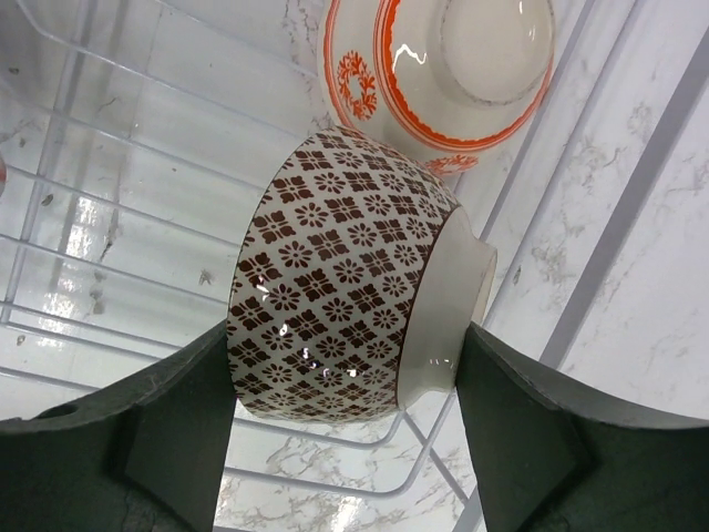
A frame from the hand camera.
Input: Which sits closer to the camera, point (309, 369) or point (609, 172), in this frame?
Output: Point (309, 369).
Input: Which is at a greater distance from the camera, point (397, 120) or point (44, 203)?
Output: Point (44, 203).
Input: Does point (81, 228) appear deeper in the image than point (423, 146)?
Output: Yep.
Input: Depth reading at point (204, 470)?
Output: Around 10.7 cm.
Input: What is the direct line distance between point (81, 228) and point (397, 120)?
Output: Around 16.8 cm.
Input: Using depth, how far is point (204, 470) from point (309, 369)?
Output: Around 3.6 cm.
